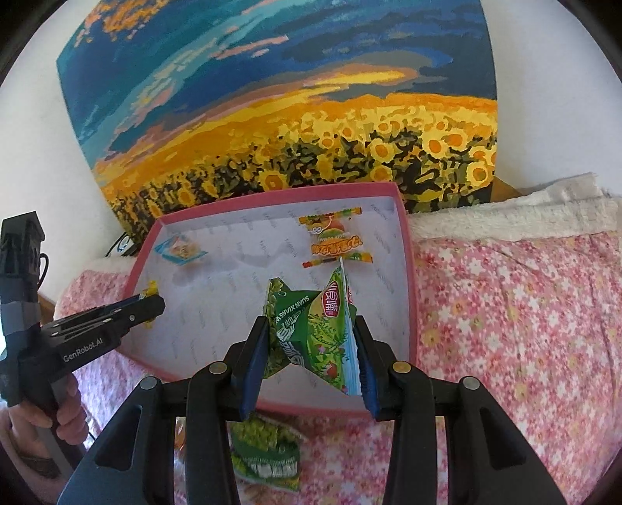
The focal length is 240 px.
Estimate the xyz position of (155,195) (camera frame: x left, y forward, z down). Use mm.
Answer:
(193, 242, -81)

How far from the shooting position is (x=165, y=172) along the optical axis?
0.220m

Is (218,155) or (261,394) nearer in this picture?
(261,394)

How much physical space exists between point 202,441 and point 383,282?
15.7 cm

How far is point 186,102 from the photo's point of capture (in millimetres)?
164

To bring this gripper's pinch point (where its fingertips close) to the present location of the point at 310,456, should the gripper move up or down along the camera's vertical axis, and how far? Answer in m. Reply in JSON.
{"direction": "down", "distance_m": 0.098}

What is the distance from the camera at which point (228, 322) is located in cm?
19.0

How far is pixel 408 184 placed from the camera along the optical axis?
19.9cm

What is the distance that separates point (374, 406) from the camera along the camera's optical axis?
0.065 metres

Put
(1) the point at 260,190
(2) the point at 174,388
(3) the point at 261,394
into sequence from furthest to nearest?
(1) the point at 260,190 > (3) the point at 261,394 > (2) the point at 174,388

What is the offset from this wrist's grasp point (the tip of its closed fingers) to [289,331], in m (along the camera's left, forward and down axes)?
(0.010, -0.032, -0.007)

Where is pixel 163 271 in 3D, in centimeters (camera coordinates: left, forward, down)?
(17.4, 24.4, 1.3)

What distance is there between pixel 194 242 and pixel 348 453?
25.7 centimetres

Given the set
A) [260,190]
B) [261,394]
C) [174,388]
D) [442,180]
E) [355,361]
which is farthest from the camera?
[260,190]

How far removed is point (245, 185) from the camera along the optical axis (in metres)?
0.223

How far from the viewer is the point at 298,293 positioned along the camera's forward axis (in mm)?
111

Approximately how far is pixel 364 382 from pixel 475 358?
0.346 feet

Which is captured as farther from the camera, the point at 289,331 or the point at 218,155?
the point at 218,155

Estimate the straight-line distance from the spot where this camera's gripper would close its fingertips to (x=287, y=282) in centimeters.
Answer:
7.2

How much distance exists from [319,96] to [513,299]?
217 mm

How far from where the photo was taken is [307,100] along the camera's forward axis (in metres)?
0.160

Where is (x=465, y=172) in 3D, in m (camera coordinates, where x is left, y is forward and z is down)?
(-0.142, 0.177, -0.081)

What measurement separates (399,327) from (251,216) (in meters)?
0.176

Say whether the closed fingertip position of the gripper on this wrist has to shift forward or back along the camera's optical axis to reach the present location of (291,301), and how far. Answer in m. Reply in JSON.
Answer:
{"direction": "back", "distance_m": 0.021}

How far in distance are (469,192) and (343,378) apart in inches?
8.19

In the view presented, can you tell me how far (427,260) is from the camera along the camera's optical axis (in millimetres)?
169
